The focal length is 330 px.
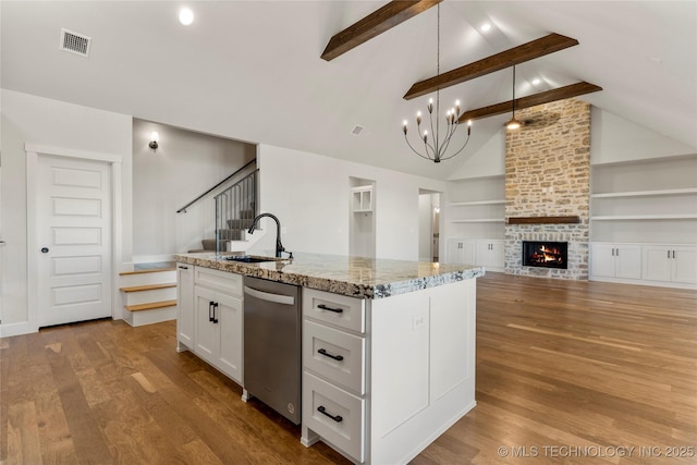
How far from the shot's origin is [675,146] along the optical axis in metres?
6.36

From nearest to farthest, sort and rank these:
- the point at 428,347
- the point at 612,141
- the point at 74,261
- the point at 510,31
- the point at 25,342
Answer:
1. the point at 428,347
2. the point at 25,342
3. the point at 74,261
4. the point at 510,31
5. the point at 612,141

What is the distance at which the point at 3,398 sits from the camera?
2.21 m

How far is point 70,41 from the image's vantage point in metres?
3.35

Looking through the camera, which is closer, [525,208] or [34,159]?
[34,159]

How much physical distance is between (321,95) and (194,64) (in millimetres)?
1907

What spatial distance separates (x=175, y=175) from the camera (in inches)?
242

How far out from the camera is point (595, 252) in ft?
24.0

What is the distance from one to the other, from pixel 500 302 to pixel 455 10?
4467 mm

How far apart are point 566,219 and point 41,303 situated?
9.21 m

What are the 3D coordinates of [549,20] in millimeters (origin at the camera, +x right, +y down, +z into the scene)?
(2368, -2503, 3877)

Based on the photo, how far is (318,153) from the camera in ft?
21.8

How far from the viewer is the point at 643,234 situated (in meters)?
7.05

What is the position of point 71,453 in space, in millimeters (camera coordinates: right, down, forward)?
(-1405, 1121, 1668)

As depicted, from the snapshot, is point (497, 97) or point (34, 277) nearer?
point (34, 277)

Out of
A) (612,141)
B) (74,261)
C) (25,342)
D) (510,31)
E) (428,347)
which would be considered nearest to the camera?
(428,347)

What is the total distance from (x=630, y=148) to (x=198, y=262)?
8.44 meters

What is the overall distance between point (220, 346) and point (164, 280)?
2.69 metres

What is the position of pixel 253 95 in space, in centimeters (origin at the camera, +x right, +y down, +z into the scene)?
(-140, -201, 482)

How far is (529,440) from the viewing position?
1775mm

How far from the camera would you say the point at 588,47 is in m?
4.18

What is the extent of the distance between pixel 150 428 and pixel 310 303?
1236 millimetres

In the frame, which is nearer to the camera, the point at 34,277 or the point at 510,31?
the point at 34,277
